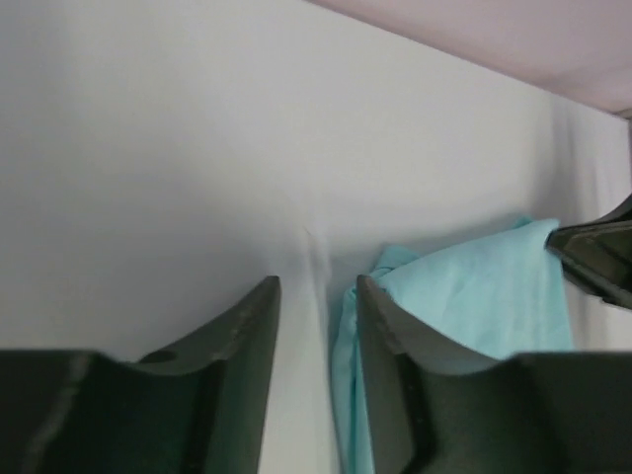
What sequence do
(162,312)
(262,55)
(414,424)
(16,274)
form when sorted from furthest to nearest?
(262,55)
(162,312)
(16,274)
(414,424)

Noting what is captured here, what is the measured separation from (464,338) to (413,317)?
14.0 centimetres

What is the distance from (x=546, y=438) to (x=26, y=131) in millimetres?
129

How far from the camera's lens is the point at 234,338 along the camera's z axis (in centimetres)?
8.8

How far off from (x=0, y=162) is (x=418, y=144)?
0.18 meters

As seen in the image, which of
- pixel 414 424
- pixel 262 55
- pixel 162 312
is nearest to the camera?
pixel 414 424

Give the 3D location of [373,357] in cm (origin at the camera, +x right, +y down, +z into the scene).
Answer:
(1.5, 3.2, 10.4)

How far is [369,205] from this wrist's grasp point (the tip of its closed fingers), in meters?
0.06

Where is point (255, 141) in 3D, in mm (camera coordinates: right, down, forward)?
(-25, -38, 149)

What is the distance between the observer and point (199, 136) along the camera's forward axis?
0.13m

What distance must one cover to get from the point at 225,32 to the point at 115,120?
0.06 meters

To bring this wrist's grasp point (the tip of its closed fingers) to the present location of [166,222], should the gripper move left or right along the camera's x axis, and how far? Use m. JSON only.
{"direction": "left", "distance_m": 0.048}

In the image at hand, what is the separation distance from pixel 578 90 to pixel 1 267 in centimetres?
45.5

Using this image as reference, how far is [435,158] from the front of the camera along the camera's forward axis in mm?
228

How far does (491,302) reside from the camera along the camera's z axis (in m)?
0.24

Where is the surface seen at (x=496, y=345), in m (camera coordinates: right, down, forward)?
(0.112, 0.067, 0.243)

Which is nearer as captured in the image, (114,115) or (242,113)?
(114,115)

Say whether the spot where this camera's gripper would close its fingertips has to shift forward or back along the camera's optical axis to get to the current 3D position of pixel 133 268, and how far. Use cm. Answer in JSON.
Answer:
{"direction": "back", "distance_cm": 3.0}

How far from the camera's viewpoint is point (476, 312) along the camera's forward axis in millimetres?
234

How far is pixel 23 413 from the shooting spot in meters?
0.03

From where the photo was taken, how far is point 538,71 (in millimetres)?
306

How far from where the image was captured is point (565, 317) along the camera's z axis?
11.74 inches

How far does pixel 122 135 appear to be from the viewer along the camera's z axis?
0.388 ft

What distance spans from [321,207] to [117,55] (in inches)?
3.64

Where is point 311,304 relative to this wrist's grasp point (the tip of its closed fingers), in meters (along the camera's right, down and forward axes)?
(-0.002, 0.010, 0.016)

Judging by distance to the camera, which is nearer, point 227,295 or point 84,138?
point 84,138

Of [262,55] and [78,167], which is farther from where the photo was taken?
[262,55]
